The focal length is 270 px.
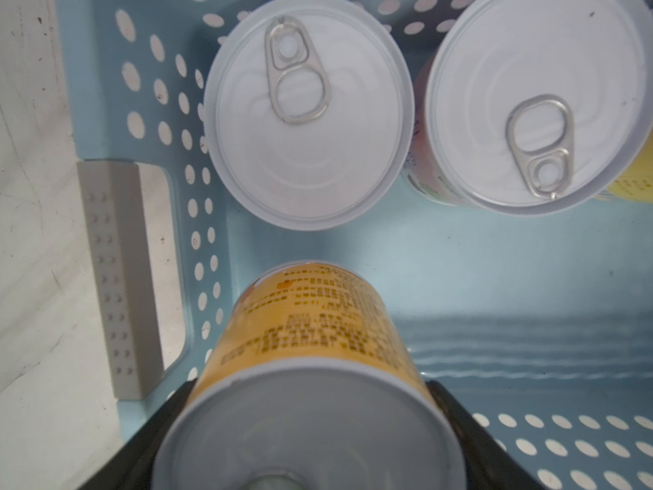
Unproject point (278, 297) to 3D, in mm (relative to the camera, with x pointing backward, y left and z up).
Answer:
(-87, 15, -15)

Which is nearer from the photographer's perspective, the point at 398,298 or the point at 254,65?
the point at 254,65

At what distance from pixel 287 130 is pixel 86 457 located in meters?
0.276

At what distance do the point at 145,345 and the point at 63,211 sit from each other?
0.139 meters

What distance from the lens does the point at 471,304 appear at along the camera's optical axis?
0.175 m

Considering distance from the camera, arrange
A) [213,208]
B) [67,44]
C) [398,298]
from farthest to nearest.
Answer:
[398,298] > [213,208] > [67,44]

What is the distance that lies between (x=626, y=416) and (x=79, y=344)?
345mm

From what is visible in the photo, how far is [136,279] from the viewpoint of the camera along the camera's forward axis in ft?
0.306

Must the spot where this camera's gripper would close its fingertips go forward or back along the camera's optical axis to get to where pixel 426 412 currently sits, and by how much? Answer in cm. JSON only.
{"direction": "back", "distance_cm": 2.9}

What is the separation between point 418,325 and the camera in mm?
178

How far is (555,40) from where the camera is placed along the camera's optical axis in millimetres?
93

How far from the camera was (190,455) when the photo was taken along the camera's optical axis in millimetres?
63

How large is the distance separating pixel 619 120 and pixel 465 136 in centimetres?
5.1

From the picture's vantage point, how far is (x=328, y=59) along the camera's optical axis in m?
0.096

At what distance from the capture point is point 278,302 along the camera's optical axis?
0.084 metres

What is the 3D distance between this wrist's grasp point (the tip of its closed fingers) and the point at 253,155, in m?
0.084

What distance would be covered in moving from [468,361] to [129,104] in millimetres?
216

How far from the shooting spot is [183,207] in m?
0.121

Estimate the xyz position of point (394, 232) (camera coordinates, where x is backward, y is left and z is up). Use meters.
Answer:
(-0.168, -0.041, 0.007)

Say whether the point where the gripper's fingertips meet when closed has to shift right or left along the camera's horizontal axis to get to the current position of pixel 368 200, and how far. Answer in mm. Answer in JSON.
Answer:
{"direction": "right", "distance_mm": 20}

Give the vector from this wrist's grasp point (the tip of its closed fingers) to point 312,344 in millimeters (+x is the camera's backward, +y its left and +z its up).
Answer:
(30, -1, 27)

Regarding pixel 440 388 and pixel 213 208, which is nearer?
pixel 440 388

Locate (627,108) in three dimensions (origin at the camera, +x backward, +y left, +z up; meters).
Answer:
(-0.097, -0.102, 0.043)

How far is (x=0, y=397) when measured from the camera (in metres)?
0.196

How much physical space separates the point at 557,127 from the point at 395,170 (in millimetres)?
57

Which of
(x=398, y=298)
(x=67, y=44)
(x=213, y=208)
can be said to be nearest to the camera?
(x=67, y=44)

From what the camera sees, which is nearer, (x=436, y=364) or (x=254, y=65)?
(x=254, y=65)
